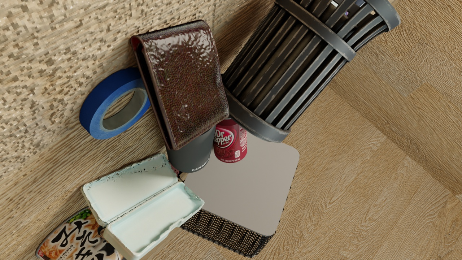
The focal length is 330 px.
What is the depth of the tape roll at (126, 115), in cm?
36.7
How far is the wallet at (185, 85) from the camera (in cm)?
35.6
